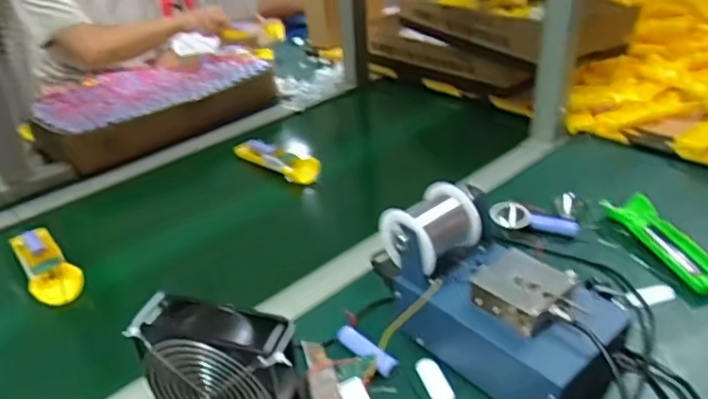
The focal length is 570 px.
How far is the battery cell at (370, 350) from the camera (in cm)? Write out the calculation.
Opposite edges: (338, 329), (392, 370)
Real span ≈ 6.6 cm
Apparent span = √((392 - 338)² + (370 - 329)²) = 68 px
Depth = focal length × real span / apparent span = 570 × 6.6 / 68 = 55.3 cm
